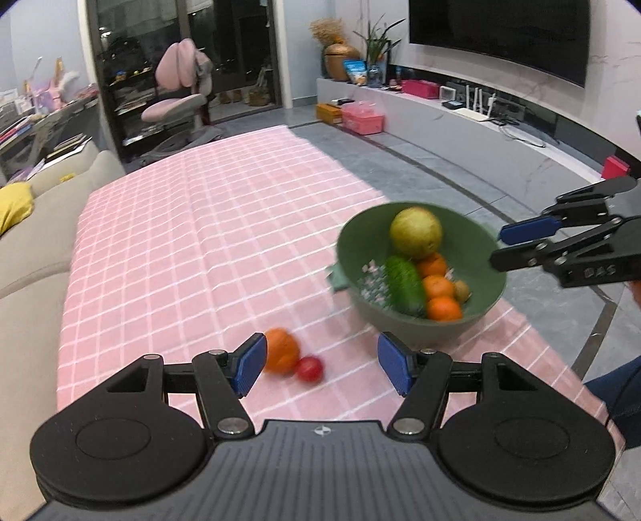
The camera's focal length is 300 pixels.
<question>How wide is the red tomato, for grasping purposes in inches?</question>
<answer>1.1</answer>
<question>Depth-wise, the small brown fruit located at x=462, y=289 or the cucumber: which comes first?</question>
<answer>cucumber</answer>
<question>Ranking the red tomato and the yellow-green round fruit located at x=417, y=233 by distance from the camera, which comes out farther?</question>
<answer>yellow-green round fruit</answer>
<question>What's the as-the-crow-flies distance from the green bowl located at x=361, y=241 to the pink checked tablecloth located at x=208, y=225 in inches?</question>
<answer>11.3</answer>
